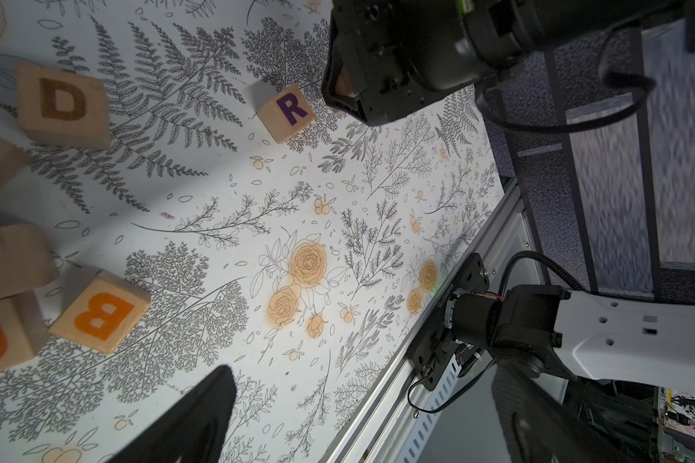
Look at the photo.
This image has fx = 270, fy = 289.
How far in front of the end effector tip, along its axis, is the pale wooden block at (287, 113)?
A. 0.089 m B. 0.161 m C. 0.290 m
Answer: B
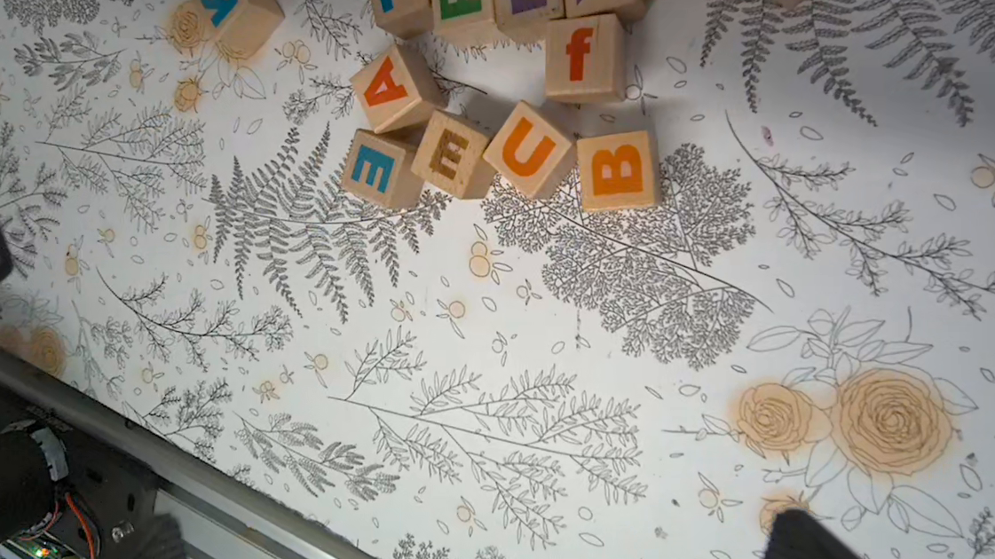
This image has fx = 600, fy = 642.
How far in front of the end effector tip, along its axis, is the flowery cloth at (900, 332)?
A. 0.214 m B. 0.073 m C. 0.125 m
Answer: C
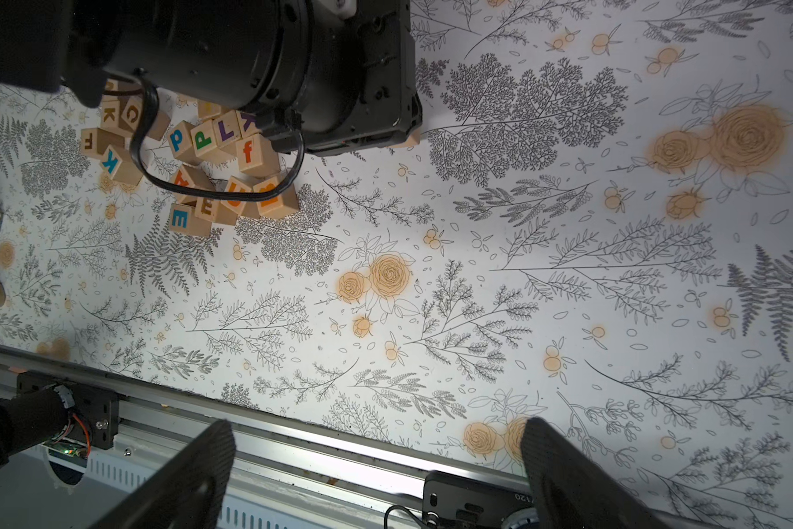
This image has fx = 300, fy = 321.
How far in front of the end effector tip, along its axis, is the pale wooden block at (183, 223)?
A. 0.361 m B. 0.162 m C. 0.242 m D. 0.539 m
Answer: C
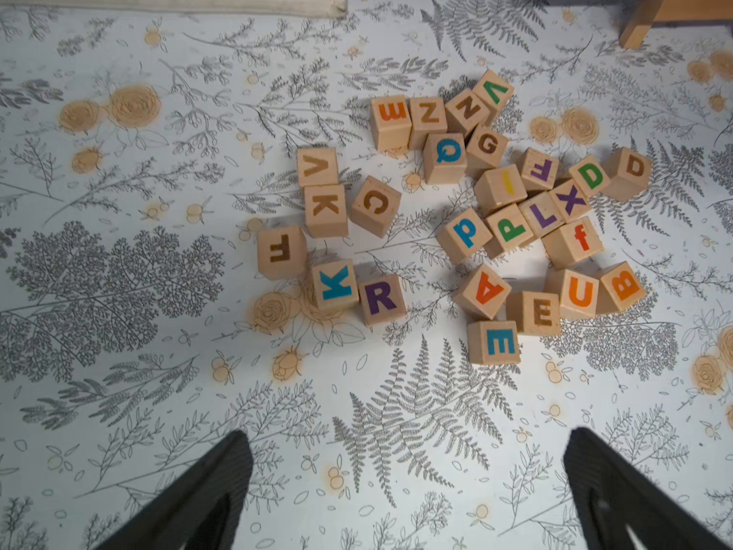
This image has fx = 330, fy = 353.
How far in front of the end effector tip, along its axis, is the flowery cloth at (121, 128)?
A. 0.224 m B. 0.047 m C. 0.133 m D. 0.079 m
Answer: A
